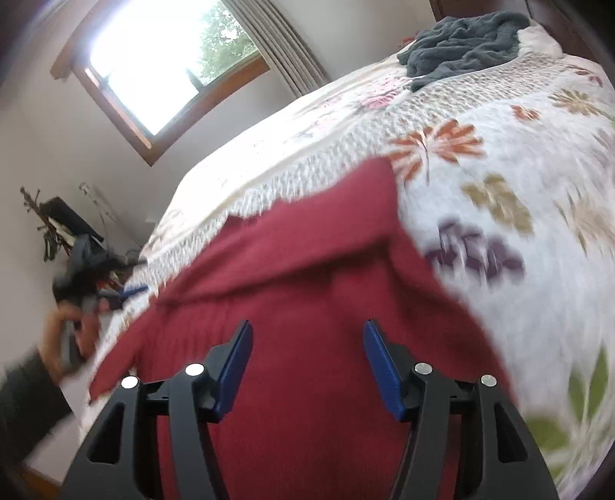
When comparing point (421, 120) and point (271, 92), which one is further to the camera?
point (271, 92)

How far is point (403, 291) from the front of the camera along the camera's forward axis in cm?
16.7

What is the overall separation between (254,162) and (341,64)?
1.29 meters

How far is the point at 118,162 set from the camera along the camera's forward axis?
1.65m

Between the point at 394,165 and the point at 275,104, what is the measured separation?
1681 millimetres

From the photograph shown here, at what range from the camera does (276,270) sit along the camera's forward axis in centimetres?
27.6

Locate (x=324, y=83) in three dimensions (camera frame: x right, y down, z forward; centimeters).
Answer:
(11.7, -128.3, 133.1)

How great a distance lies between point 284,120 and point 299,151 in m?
0.53

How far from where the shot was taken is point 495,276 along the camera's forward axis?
13.2cm

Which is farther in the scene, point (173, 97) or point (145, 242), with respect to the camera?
point (145, 242)

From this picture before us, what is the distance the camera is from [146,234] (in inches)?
90.98

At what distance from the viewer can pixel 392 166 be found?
298mm

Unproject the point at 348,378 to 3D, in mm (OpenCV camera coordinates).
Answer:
(30, 85, 158)

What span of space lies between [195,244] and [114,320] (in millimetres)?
463

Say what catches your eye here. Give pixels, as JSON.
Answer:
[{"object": "quilt", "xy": [519, 200]}]

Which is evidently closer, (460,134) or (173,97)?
(460,134)

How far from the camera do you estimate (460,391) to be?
0.206 feet

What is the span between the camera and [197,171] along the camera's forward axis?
3.871 feet
